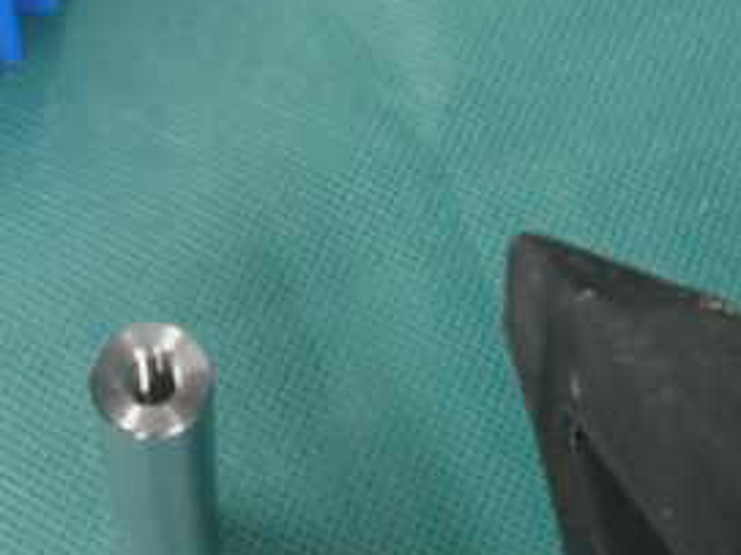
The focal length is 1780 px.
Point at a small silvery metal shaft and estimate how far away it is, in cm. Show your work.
Location: (157, 460)
Opposite edges: (108, 462), (214, 462)
Size in pixels = 214 - 108 = 106 px
Physical size ≈ 1.1 cm
Depth = focal length * physical size / size in pixels = 1780 * 1.1 / 106 = 18.5 cm
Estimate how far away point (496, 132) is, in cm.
23.7
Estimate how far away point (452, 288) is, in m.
0.225
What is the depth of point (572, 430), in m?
0.140
